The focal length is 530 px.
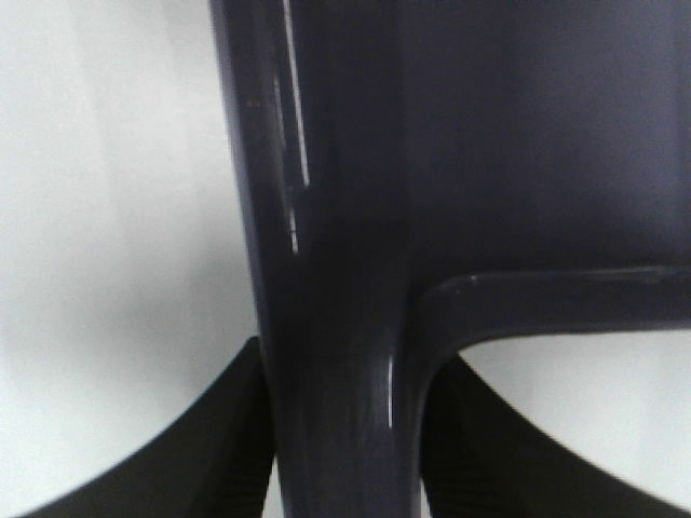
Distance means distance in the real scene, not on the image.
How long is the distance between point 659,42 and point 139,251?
0.125 m

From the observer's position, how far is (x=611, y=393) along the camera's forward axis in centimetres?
15.3

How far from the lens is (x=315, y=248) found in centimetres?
12.8

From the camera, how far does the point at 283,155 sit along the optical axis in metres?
0.122

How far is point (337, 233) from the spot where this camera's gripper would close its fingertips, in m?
0.033

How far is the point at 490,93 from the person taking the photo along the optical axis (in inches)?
4.55

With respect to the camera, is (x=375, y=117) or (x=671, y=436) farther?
(x=671, y=436)

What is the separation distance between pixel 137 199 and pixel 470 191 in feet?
0.255

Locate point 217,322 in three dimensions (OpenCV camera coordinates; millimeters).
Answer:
(-33, 23, 139)

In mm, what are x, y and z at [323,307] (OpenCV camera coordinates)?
(-5, 18, 132)

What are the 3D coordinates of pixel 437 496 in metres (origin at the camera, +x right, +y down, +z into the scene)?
(0.018, 0.049, 0.100)

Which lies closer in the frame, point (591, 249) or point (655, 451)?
point (591, 249)

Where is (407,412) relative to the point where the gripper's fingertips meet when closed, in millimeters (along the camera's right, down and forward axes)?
(16, 13, 15)

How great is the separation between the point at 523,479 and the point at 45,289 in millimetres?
120

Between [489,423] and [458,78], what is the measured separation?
71mm

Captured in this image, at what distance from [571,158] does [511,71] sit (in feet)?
0.078

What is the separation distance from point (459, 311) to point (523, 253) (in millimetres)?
20

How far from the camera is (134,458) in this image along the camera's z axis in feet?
0.241

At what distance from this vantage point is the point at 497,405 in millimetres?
88

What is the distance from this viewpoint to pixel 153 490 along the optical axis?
6.4cm

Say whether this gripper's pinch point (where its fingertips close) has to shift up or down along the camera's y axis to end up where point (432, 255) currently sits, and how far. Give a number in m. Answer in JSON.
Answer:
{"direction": "up", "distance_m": 0.027}

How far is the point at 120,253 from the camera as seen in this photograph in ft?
0.432

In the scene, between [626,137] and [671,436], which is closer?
[626,137]

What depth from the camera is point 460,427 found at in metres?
0.084

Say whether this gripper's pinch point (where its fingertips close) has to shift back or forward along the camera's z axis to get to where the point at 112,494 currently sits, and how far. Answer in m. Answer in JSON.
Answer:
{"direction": "back", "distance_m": 0.057}
